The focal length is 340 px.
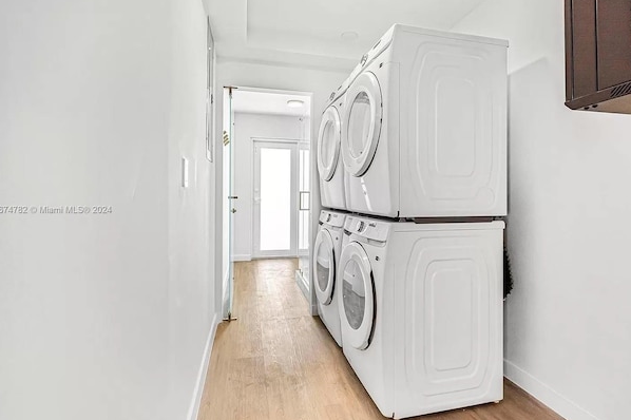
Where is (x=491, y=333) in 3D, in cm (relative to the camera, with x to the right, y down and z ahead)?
(92, 65, 179)

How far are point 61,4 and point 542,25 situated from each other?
210 centimetres

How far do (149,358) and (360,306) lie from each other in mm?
1139

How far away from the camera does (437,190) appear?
5.57 feet

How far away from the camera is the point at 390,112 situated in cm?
163

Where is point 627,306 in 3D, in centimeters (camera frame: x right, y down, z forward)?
(129, 40, 141)

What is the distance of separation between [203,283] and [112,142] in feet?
5.04

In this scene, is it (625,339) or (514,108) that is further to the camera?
(514,108)

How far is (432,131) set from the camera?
168cm

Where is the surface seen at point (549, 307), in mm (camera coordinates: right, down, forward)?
(1212, 506, 1767)

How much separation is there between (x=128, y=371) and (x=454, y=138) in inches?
64.4

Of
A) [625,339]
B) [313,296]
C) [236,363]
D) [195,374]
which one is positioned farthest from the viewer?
[313,296]

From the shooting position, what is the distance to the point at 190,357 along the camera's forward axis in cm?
161

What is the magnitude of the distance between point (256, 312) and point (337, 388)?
141cm

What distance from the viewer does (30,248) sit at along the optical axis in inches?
23.2

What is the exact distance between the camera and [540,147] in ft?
5.96

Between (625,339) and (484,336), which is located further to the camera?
(484,336)

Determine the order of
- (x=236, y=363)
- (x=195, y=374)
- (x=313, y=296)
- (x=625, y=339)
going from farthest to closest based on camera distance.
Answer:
(x=313, y=296), (x=236, y=363), (x=195, y=374), (x=625, y=339)

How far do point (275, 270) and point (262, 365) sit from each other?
2.71m

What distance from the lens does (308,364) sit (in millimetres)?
2221

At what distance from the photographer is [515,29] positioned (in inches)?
77.9

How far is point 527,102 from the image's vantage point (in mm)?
1906
